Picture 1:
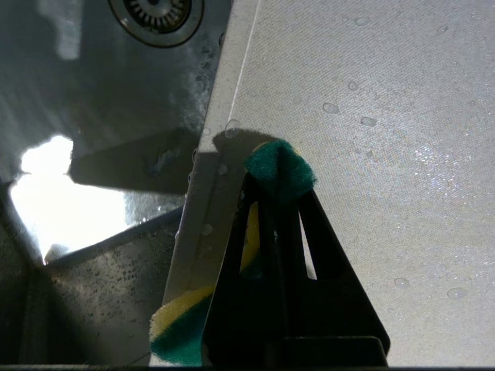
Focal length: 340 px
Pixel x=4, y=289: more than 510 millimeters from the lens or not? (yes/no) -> no
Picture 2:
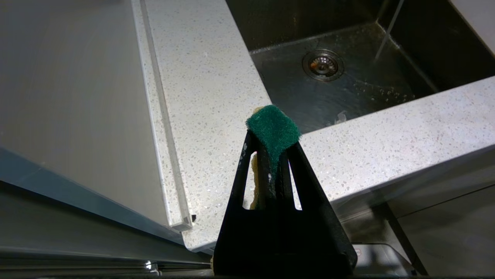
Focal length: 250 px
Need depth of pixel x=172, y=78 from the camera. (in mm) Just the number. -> 414
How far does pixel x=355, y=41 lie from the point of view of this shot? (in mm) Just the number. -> 756
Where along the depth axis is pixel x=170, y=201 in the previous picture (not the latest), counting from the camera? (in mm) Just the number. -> 448
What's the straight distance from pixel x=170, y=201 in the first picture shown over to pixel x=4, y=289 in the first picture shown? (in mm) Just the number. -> 204
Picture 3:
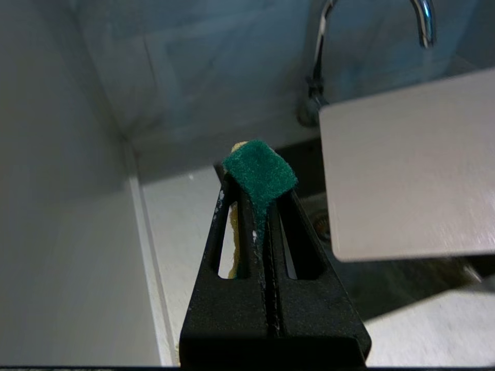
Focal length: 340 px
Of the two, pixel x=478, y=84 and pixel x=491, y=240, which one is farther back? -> pixel x=478, y=84
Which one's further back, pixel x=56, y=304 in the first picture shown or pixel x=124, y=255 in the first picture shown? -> pixel x=124, y=255 in the first picture shown
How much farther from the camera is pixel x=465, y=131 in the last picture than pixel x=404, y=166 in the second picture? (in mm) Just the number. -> 122
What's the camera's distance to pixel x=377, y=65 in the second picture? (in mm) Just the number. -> 714
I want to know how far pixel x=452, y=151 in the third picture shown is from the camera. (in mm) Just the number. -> 442
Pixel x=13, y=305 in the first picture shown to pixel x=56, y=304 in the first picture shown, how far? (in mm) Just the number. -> 48
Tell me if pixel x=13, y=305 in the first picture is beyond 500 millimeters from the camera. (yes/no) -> no
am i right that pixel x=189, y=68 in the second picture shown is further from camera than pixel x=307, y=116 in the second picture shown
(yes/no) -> no
